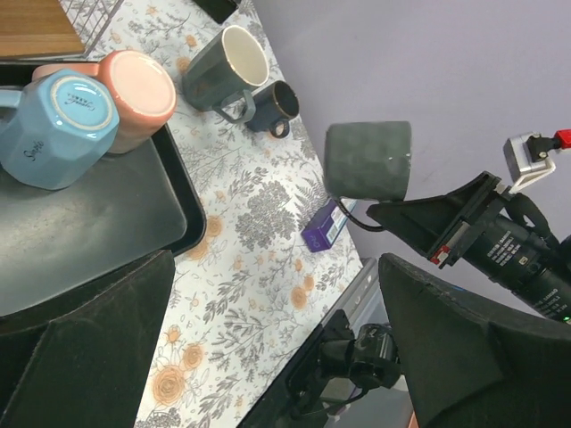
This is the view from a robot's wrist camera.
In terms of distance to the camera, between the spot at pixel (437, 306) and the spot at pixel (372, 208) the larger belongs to the spot at pixel (372, 208).
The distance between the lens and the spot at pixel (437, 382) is 9.5 cm.
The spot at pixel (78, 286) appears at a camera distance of 34.8 cm.
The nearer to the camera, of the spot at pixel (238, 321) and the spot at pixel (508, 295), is the spot at pixel (238, 321).
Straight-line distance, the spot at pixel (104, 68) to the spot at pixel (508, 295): 77.9 cm.
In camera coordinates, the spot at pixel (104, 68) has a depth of 32.9 cm.
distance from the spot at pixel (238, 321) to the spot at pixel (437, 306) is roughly 42.6 cm
